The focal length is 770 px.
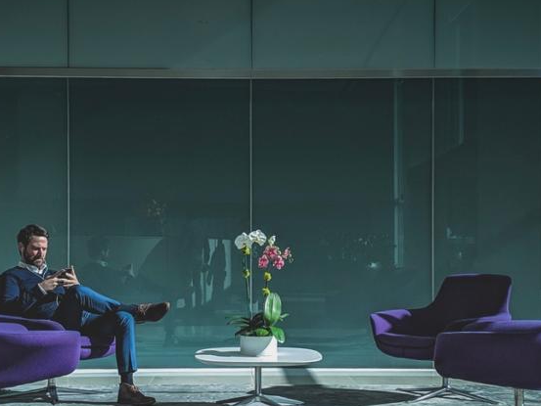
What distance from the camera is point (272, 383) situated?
5944mm

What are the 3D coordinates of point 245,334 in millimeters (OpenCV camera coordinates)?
(-159, 813, 4719)

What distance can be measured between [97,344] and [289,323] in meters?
2.01

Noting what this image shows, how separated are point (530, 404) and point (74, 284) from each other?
3171mm

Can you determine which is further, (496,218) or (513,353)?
(496,218)

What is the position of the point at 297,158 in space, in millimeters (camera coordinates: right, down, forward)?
(232, -376, 6600)

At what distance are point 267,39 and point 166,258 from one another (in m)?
2.06

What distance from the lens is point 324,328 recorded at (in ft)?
21.5

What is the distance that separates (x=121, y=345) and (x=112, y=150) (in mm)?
2123

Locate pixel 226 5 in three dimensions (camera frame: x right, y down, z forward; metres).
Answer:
(-0.38, -1.69, 6.57)

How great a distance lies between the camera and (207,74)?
656cm

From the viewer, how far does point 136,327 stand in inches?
255

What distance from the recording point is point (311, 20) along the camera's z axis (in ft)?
21.7

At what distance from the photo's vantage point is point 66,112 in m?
6.47

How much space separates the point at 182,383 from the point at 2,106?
280 cm

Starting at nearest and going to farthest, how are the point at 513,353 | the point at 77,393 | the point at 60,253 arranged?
1. the point at 513,353
2. the point at 77,393
3. the point at 60,253

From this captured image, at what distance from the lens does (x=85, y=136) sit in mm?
6477

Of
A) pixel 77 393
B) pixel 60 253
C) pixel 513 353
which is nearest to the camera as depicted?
pixel 513 353

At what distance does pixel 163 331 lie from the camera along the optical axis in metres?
6.45

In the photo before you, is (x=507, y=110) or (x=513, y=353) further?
(x=507, y=110)

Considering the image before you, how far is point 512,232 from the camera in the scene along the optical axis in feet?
21.9

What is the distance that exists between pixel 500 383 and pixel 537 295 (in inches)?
102

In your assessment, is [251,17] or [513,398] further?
[251,17]
